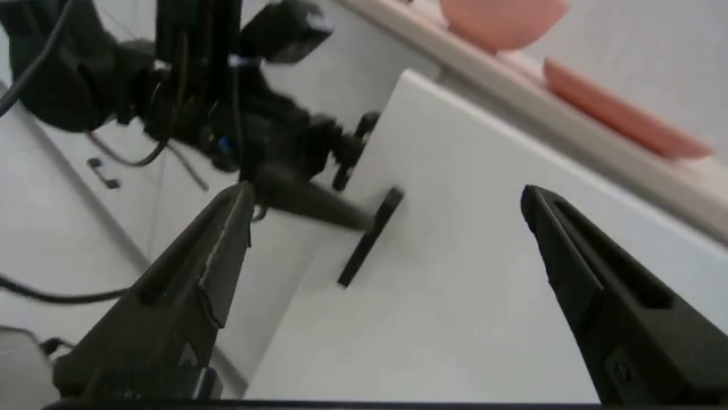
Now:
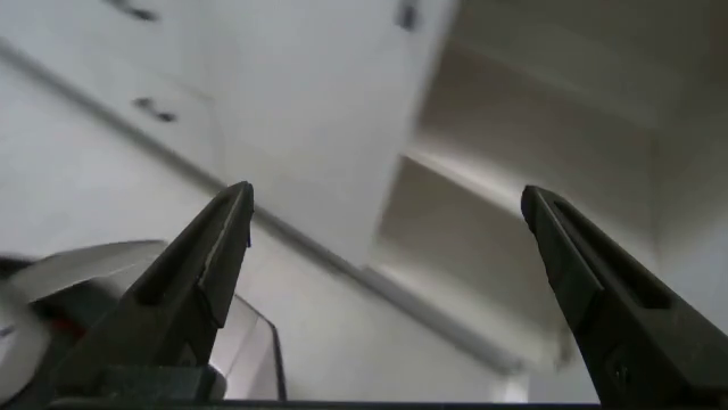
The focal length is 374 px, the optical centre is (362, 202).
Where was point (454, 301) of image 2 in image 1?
out of view
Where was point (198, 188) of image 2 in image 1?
[122, 263]
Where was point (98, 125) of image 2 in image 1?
[43, 173]
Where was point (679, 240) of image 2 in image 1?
out of view
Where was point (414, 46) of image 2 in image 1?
hidden
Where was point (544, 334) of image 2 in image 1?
out of view
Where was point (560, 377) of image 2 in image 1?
out of view
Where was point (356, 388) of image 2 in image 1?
out of view
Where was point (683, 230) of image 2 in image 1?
out of view
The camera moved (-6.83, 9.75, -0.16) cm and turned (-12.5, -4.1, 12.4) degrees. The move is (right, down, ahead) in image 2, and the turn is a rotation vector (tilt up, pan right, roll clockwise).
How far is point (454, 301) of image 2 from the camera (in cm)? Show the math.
Same point in image 1: out of view, so can't triangulate
Estimated depth ~ 72.1 cm
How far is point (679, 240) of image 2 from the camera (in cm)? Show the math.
Same point in image 1: out of view, so can't triangulate
Estimated depth ~ 48.7 cm
